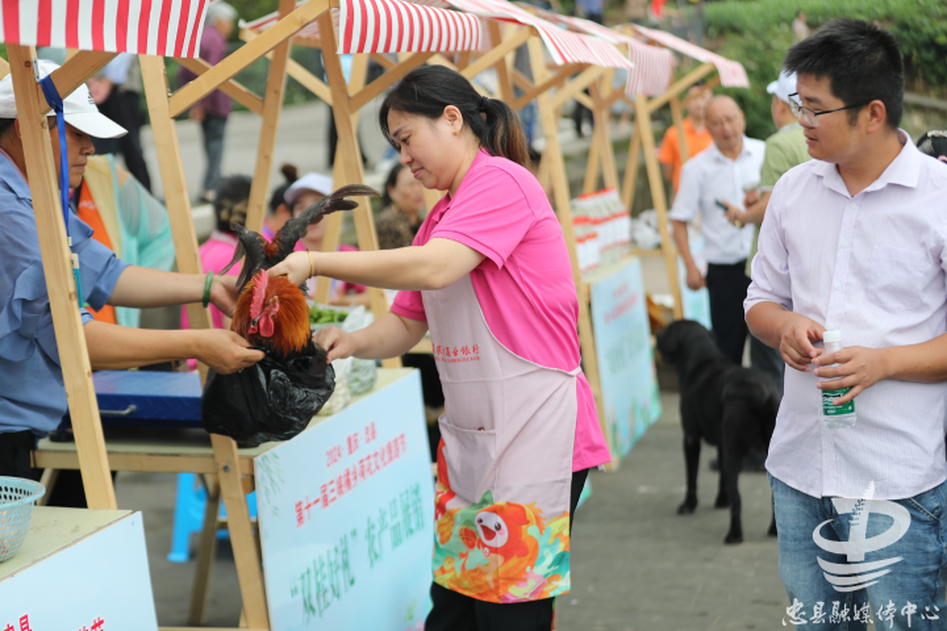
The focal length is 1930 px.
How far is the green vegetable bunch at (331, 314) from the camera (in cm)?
700.6
